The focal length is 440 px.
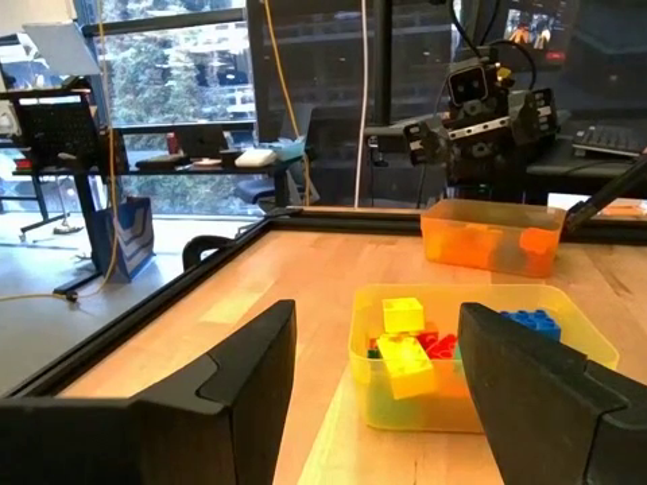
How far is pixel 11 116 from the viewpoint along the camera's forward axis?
232.4 centimetres

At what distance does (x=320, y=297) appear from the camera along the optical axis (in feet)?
1.810

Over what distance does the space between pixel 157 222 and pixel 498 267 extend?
341.2 centimetres

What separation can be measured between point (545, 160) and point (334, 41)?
2.337m

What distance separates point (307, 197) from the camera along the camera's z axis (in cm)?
276.7

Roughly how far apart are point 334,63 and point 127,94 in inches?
65.78

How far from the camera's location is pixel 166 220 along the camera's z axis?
141.61 inches

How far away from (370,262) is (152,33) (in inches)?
129.55

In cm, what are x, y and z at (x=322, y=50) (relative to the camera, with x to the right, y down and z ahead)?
(-0.5, -129.5, 294.8)

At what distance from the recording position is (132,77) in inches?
131.99

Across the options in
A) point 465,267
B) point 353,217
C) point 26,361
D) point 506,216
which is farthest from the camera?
point 26,361

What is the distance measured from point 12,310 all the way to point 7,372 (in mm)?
737

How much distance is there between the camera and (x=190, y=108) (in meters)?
3.359

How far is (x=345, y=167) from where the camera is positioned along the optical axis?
123.27 inches

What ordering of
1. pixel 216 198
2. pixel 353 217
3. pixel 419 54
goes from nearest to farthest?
pixel 353 217 < pixel 419 54 < pixel 216 198

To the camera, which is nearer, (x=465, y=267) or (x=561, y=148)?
(x=465, y=267)

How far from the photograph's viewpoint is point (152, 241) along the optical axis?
10.811 ft

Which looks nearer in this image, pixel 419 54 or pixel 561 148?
pixel 561 148

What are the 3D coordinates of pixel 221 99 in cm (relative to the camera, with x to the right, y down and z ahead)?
(-76.5, -107.9, 329.1)

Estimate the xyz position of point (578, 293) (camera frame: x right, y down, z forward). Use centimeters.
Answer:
(30.9, 6.1, 52.2)

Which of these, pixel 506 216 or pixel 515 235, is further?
pixel 506 216

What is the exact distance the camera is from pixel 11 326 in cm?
235.6

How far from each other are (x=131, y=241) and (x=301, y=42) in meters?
1.791
